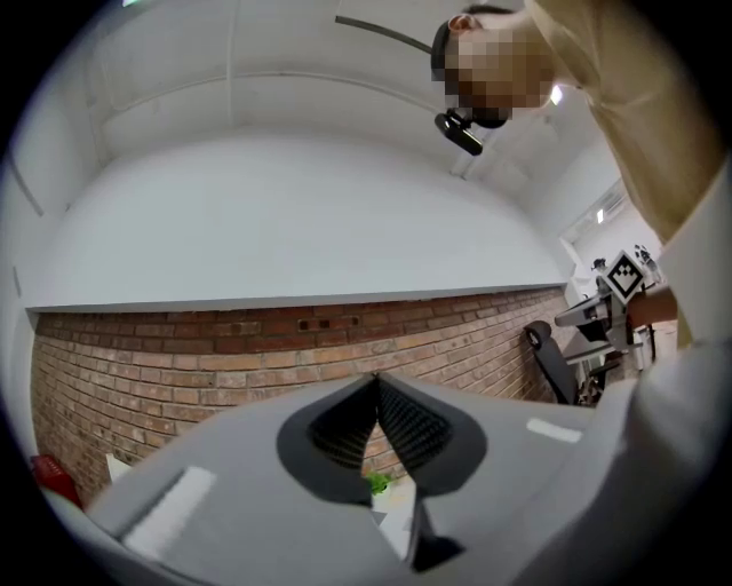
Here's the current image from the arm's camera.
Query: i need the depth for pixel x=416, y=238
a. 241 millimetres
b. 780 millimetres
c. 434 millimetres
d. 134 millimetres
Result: b
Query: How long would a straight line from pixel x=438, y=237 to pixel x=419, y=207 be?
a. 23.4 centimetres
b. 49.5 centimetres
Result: a
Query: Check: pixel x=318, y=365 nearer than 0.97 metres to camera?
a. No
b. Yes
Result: b
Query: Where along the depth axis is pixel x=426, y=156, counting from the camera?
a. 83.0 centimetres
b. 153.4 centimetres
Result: b
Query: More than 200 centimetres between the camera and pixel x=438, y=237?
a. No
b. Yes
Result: a
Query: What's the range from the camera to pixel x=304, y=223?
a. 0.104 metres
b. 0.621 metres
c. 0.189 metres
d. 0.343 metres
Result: b
